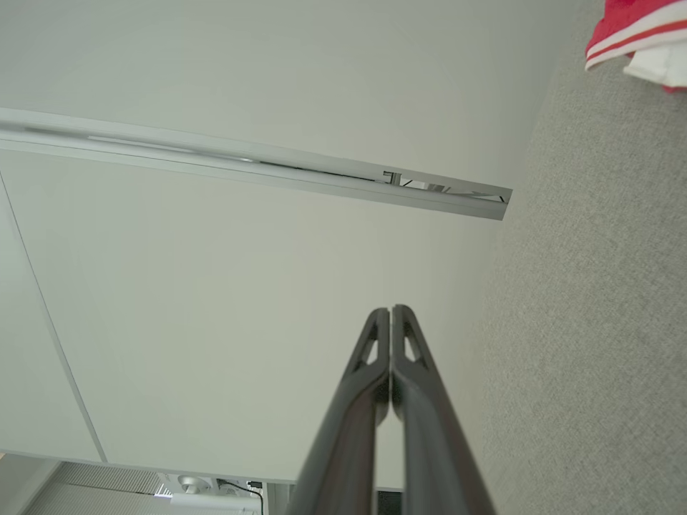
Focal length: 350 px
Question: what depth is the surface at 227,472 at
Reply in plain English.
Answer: I'd say 1.042 metres.

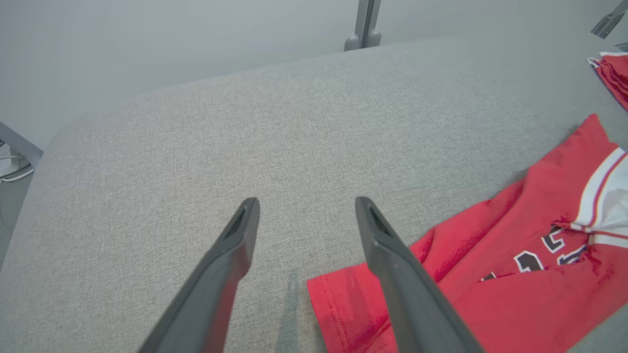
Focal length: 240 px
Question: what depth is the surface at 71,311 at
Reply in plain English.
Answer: I'd say 0.206 metres.

